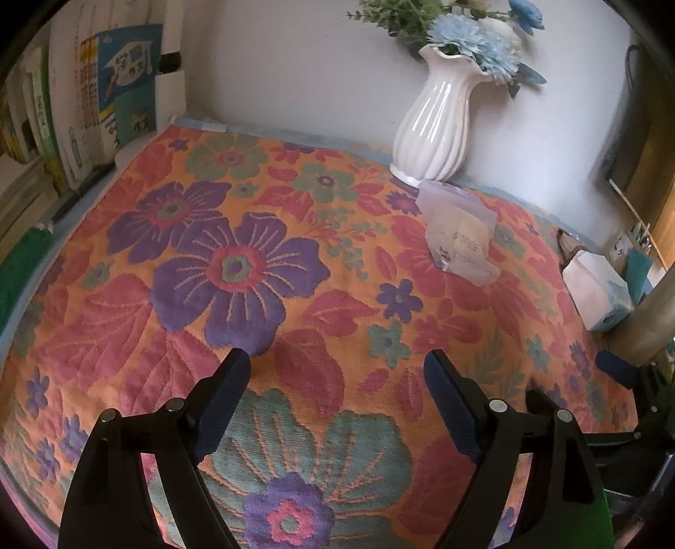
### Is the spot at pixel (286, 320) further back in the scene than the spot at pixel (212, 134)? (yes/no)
No.

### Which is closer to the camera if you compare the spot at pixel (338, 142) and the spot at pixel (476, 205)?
The spot at pixel (476, 205).

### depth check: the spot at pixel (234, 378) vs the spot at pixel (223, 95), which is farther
The spot at pixel (223, 95).

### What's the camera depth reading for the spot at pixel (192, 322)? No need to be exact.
5 inches.

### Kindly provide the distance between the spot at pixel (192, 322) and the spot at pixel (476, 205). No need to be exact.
11 inches.

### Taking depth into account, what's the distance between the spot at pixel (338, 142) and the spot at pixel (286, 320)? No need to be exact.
12 inches.

